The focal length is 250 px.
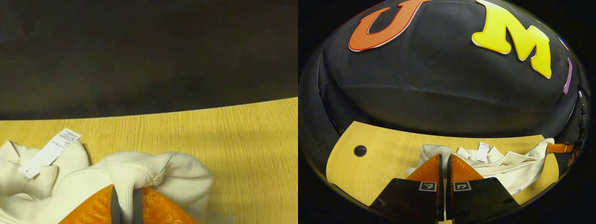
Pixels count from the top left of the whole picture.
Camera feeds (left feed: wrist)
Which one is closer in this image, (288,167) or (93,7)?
(93,7)

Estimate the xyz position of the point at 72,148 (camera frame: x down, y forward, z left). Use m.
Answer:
(0.066, 0.362, 0.117)

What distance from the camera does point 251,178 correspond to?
28.4cm

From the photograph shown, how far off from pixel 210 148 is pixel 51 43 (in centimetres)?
26.6

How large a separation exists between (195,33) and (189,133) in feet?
0.53

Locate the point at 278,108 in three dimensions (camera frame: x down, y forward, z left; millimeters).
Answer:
(-1, 346, -205)

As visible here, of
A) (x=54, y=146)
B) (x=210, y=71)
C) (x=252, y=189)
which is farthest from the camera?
(x=54, y=146)

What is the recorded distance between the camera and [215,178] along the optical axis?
29.8 cm

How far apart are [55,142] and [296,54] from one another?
1.299ft

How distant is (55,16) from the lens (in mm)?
246

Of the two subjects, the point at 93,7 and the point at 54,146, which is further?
the point at 54,146

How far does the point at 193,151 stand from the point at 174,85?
0.355 feet

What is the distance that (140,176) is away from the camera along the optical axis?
0.461 ft

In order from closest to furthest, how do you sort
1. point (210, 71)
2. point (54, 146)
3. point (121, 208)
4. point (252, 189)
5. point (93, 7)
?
1. point (121, 208)
2. point (93, 7)
3. point (252, 189)
4. point (210, 71)
5. point (54, 146)

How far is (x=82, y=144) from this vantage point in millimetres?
373

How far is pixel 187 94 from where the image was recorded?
14.03 inches

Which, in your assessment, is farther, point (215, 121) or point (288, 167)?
point (215, 121)

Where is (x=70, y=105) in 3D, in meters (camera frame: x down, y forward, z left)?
(-0.010, 0.386, 0.129)

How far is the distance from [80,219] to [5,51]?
292mm

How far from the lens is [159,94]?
35.7 cm

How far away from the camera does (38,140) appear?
39.2cm

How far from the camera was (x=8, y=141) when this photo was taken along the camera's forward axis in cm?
38.7

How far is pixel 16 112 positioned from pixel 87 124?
14.5 centimetres
